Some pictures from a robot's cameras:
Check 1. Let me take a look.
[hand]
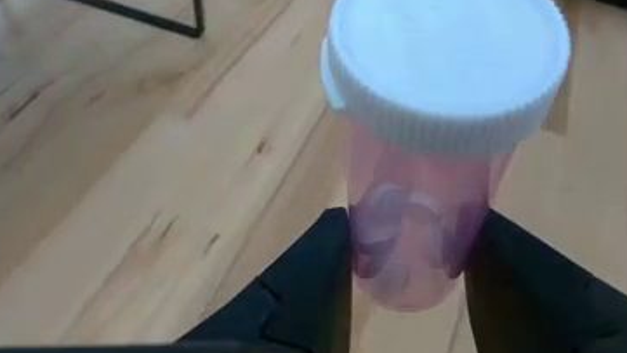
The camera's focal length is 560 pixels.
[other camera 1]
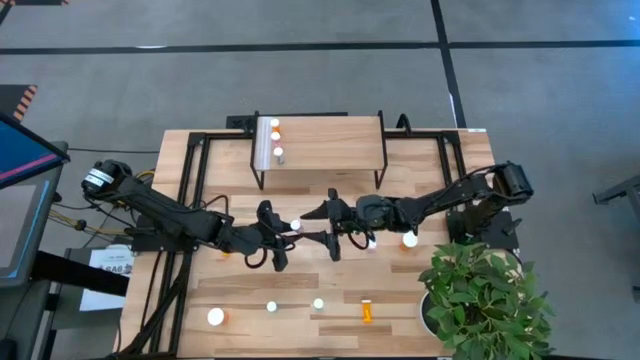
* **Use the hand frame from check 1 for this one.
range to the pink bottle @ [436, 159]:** 6 centimeters.
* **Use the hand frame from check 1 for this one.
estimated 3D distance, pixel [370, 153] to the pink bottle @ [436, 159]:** 1 centimeter.
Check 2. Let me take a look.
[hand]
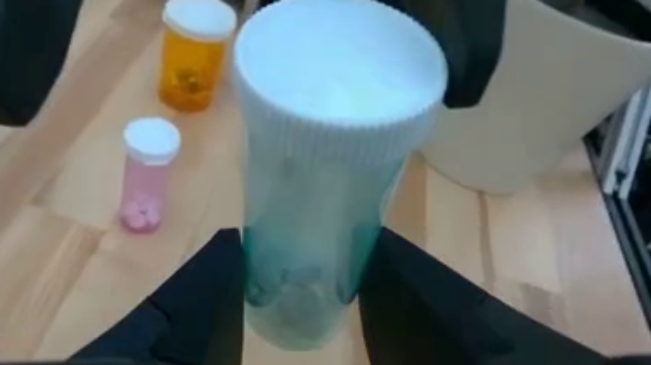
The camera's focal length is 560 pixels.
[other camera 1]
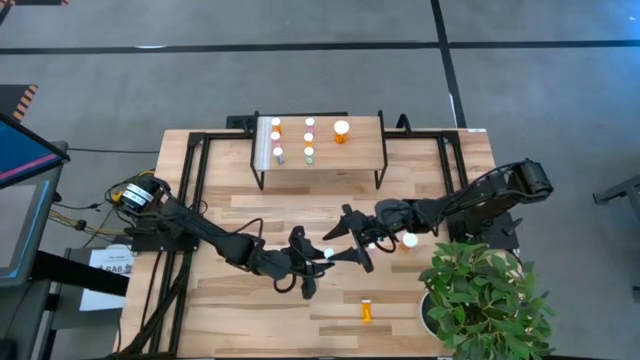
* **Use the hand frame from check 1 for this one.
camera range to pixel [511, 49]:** 6 centimeters.
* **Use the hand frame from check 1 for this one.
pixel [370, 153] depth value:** 7 centimeters.
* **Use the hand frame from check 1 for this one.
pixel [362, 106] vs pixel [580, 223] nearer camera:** Pixel [362, 106].
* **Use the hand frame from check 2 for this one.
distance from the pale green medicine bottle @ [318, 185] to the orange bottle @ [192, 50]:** 29 centimeters.
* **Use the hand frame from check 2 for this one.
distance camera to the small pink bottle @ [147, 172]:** 26 centimeters.
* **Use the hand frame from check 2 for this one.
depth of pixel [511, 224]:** 40 centimeters.
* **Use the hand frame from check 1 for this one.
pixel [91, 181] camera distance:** 34 centimeters.
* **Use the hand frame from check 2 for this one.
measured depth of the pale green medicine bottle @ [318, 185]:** 7 centimeters.
